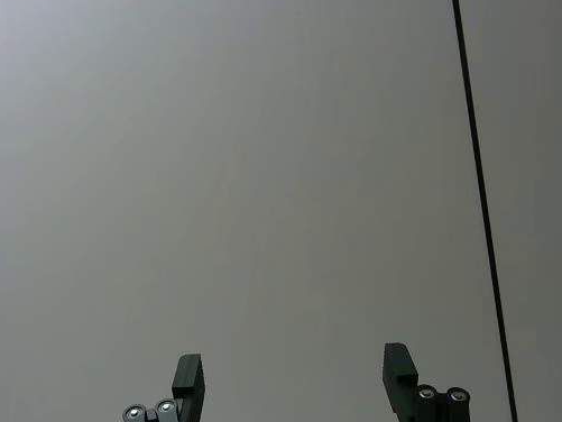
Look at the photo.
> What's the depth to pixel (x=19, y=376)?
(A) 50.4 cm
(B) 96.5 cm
A
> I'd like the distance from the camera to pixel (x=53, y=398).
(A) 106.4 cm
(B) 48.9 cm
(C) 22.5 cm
B
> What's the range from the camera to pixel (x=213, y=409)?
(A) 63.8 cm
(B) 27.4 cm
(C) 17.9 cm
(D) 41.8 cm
D
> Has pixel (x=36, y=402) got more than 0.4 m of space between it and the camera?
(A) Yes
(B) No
A
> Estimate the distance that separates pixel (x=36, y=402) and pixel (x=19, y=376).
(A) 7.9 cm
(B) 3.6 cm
B
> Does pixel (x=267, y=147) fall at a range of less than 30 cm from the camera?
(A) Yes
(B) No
B
